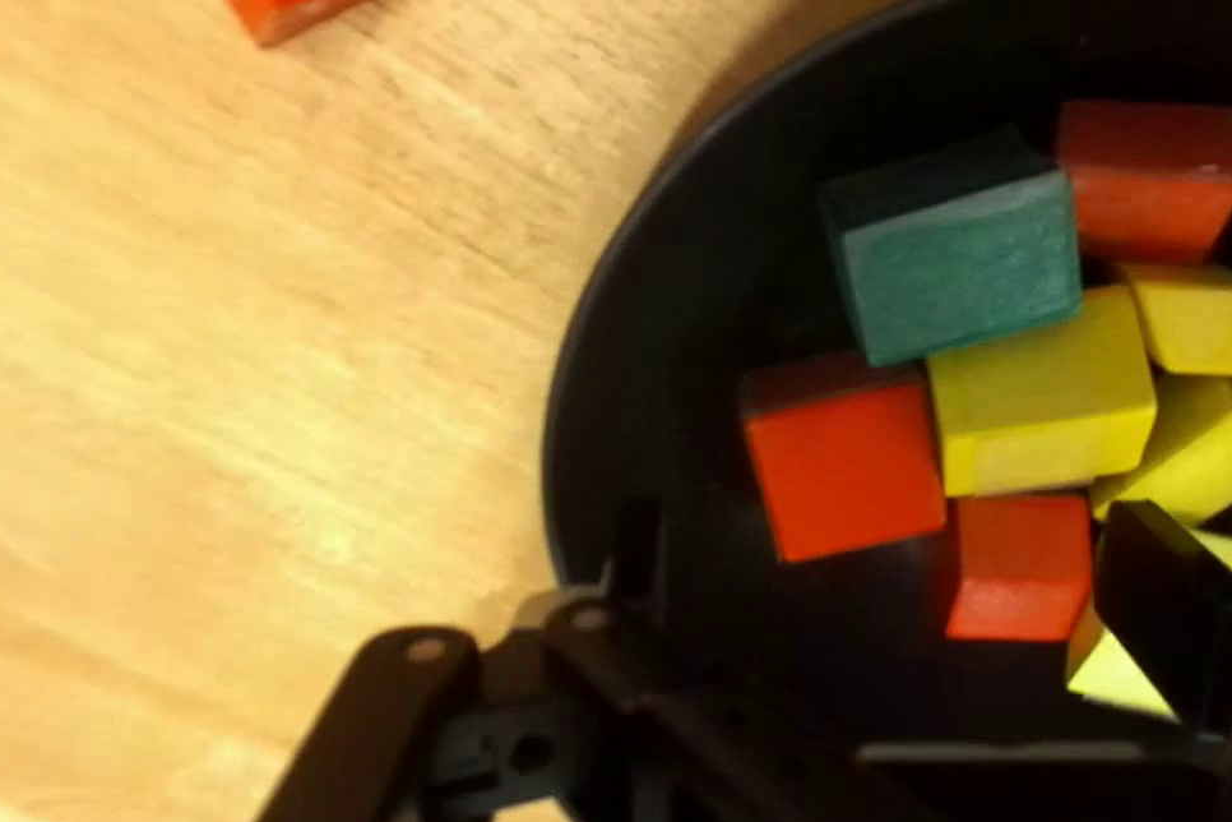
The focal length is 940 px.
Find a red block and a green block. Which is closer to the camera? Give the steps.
Red block: at (848, 465), depth ≈ 19.5 cm
Green block: at (966, 267), depth ≈ 16.2 cm
Comparison: 16.2 < 19.5
Answer: green block
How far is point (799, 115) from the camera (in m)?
0.159
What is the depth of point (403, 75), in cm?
18.9
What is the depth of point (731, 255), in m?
0.186
